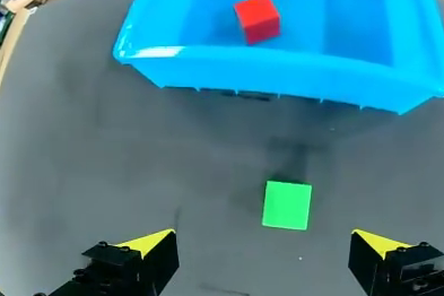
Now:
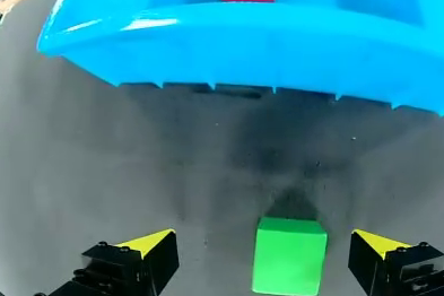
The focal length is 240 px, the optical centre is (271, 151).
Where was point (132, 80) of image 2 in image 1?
[176, 85]
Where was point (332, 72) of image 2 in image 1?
[315, 85]
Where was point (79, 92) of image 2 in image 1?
[126, 90]
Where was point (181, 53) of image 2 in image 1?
[221, 71]
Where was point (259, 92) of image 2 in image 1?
[268, 96]
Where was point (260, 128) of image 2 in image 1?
[268, 121]
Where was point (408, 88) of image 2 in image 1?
[367, 95]
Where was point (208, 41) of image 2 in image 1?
[240, 66]
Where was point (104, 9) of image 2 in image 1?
[156, 31]
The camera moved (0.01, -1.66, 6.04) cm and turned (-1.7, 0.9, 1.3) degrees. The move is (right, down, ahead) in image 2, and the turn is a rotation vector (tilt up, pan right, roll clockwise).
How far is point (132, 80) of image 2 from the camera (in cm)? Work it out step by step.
In image 1: (176, 85)
Lens distortion: too large to triangulate
Depth by eye ≈ 12.6 cm
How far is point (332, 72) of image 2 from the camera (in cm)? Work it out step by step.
In image 1: (315, 85)
Lens distortion: too large to triangulate
Depth by eye ≈ 9.6 cm
